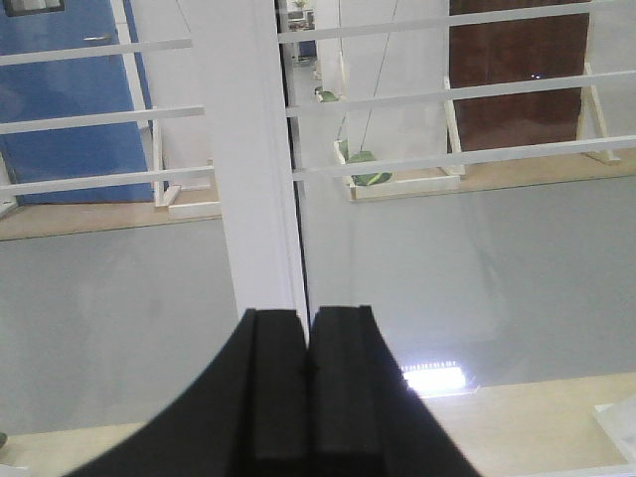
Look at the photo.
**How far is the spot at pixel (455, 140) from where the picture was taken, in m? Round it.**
0.50

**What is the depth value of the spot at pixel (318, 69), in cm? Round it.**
47

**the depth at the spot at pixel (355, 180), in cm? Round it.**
52

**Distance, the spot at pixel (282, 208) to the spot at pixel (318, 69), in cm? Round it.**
14

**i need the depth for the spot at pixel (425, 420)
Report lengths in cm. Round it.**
8

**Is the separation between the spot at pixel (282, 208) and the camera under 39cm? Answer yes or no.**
no

